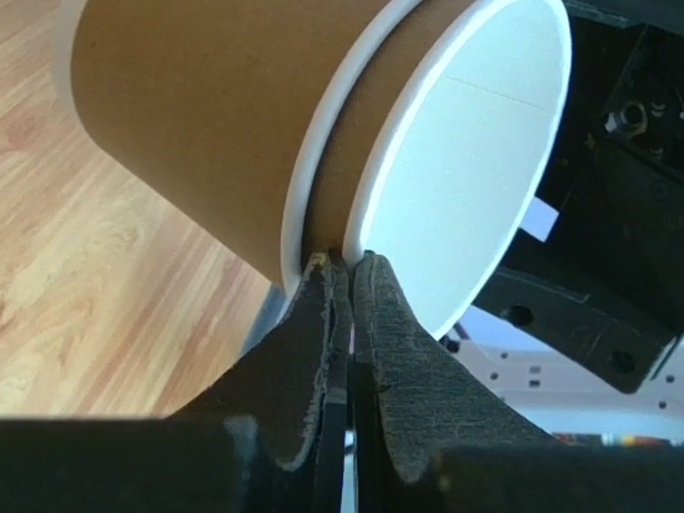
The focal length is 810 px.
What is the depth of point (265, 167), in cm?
15.3
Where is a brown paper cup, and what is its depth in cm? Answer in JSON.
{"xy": [271, 63], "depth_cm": 15.5}
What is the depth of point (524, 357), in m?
0.58
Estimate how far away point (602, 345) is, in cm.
23.7
